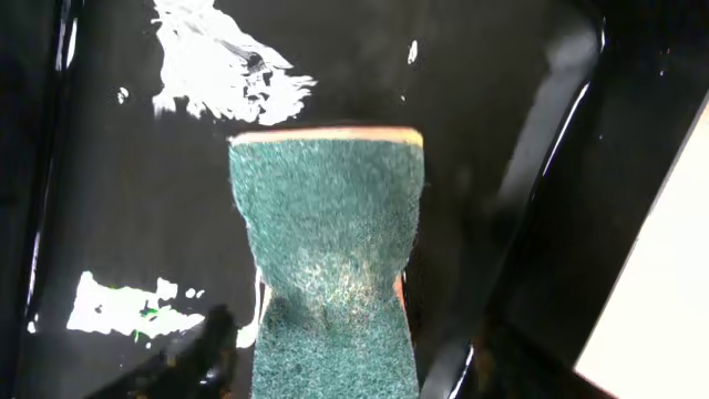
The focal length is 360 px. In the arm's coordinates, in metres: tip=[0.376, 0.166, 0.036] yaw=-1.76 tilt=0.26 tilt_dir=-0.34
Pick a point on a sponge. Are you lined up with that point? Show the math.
Sponge: at (326, 222)
Going straight down, the gripper lands at: (350, 304)
Gap right in the image ~ -0.007 m
Gap up in the image ~ 0.026 m
Image right, in the arm's axes = (cos(yaw), sin(yaw)) = (cos(-1.76), sin(-1.76)) = (-0.188, -0.982)
Image up, in the arm's axes = (-sin(yaw), cos(yaw)) = (0.982, -0.188)
Move = gap right * image right + gap up * image up = -0.007 * (-0.188, -0.982) + 0.026 * (0.982, -0.188) = (0.027, 0.002) m
Goal = tip + move = (0.376, 0.166) + (0.027, 0.002) = (0.403, 0.168) m
Length of the move = sqrt(0.027**2 + 0.002**2) = 0.027 m
Lined up (within 0.02 m)? 0.027 >= 0.02, so no
